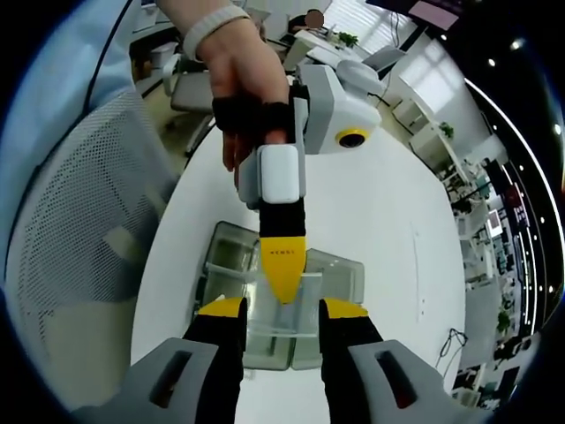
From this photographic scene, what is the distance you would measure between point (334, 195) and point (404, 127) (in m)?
4.70

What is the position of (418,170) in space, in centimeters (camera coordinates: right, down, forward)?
(61.5, -21.0, 67.3)

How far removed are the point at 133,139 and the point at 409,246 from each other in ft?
1.95

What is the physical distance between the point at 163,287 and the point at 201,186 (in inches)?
6.10

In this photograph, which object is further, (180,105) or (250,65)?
(180,105)

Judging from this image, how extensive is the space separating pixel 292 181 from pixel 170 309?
0.21 metres

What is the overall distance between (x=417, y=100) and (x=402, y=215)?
4870mm

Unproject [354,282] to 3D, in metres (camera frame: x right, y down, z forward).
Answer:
(0.112, 0.105, 0.267)

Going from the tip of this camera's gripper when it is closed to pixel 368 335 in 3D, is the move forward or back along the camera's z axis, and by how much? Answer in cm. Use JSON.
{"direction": "back", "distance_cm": 6.7}

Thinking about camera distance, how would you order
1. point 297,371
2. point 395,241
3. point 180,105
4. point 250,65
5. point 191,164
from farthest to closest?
point 180,105
point 395,241
point 191,164
point 297,371
point 250,65

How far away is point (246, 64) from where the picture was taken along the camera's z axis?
0.316ft

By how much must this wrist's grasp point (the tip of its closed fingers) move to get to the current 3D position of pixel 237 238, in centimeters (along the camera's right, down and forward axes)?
(-6.7, -3.0, 12.3)

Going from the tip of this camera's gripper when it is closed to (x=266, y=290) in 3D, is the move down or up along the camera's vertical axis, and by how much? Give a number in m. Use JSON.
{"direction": "down", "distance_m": 0.038}

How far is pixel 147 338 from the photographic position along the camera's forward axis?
14.8 centimetres

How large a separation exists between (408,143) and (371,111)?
4.01 meters

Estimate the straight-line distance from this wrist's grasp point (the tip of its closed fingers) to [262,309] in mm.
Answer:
121

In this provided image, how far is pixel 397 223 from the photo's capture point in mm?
423

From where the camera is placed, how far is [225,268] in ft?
0.75

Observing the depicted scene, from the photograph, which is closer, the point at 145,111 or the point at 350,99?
the point at 350,99

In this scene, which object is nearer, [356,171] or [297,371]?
[297,371]

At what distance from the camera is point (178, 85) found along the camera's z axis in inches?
30.58

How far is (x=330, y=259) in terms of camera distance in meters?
0.26

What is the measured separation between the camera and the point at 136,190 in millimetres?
188

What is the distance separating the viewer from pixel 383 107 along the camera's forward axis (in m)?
3.39

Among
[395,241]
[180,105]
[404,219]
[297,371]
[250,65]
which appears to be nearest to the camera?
[250,65]

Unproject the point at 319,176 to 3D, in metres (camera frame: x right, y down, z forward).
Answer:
(0.072, -0.080, 0.366)

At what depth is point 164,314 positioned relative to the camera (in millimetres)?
173
